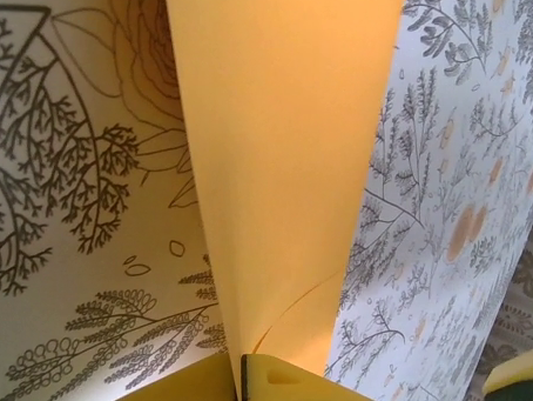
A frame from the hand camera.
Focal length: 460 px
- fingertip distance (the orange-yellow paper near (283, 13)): 7 centimetres.
